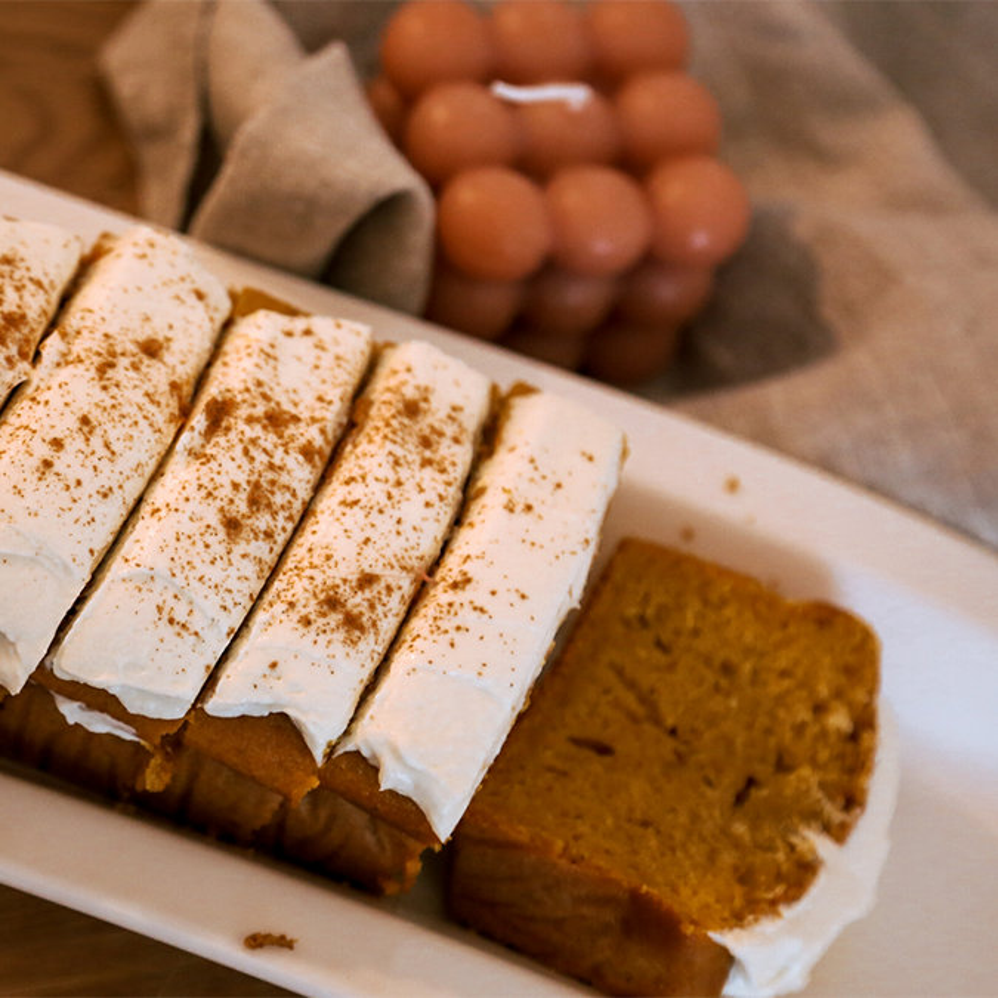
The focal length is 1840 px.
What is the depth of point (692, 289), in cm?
39.7
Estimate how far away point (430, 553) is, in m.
0.304
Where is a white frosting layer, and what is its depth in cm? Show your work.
Location: (493, 606)
Edge pixels: (404, 793), (581, 411)
Span in pixels = √((581 - 404)² + (793 - 411)²) = 421 px
Real span ≈ 6.8 cm
Depth = focal length · real span / span in pixels = 1840 · 6.8 / 421 = 29.7 cm
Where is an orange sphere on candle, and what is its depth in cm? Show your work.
Location: (494, 223)
Edge pixels: (448, 182), (540, 265)
Span in pixels = √((540 - 448)² + (265 - 182)²) = 124 px
Real span ≈ 2.4 cm
Depth = focal length · real span / span in pixels = 1840 · 2.4 / 124 = 35.6 cm
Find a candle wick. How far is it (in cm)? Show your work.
Location: (543, 93)
Edge pixels: (490, 89), (592, 95)
Span in pixels = √((592 - 490)² + (95 - 89)²) = 102 px
Real span ≈ 2.1 cm
Depth = focal length · real span / span in pixels = 1840 · 2.1 / 102 = 37.9 cm
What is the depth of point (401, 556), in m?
0.299
